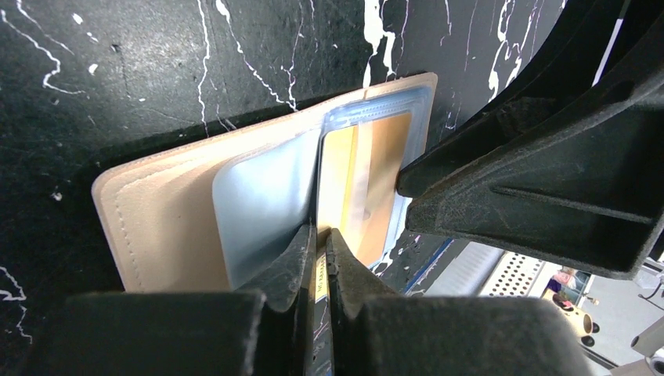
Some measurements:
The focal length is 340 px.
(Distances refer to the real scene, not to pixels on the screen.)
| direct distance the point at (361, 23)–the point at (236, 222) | 83 mm |
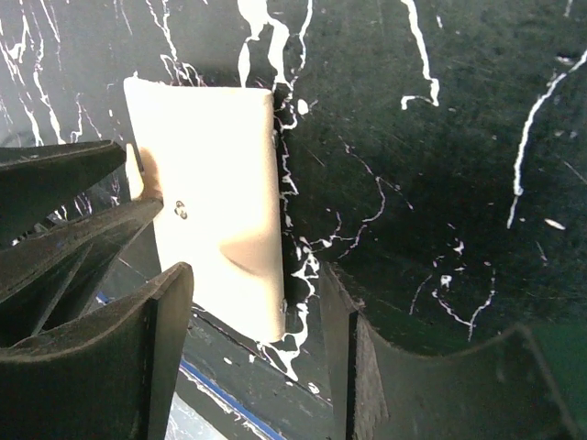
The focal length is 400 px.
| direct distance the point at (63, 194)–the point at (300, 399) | 161 mm |
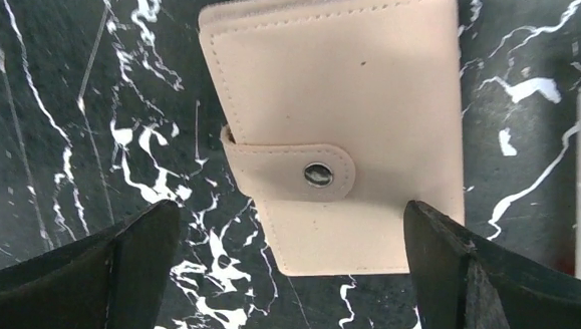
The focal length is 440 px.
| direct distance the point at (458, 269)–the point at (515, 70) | 73 mm |
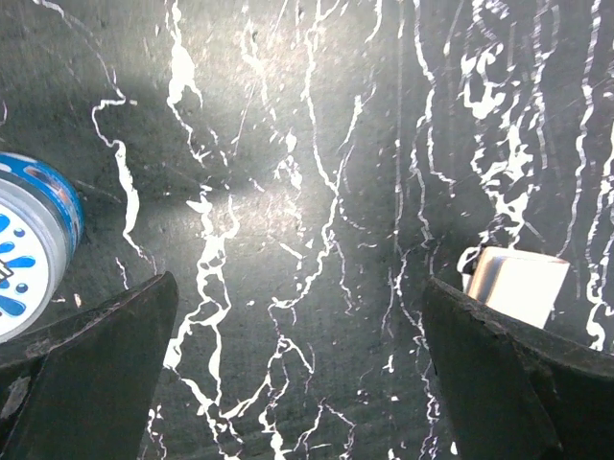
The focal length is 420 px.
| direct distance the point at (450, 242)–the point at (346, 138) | 113 mm |
